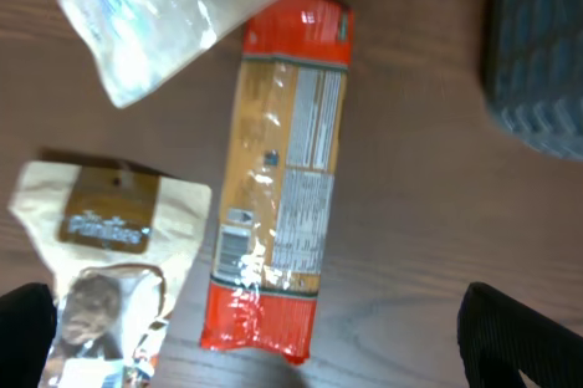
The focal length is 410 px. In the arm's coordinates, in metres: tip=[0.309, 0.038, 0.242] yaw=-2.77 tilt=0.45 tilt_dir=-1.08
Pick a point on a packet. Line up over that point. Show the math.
Packet: pixel (297, 41)
Spot straight below the gripper: (259, 206)
Gap right in the image ≈ 0.028 m
Gap up in the image ≈ 0.125 m
Image right, in the arm's axes = (cos(yaw), sin(yaw)) = (cos(-2.77), sin(-2.77)) = (-0.932, -0.363)
Image up, in the arm's axes = (-sin(yaw), cos(yaw)) = (0.363, -0.932)
Move = gap right × image right + gap up × image up = 0.028 × (-0.932, -0.363) + 0.125 × (0.363, -0.932) = (0.019, -0.127) m
New position = tip + move = (0.309, 0.038) + (0.019, -0.127) = (0.328, -0.089) m
Distance to move = √(0.019² + (-0.127)²) = 0.128 m
Lined up before moving (within 0.02 m)? 0.128 ≥ 0.02, so no
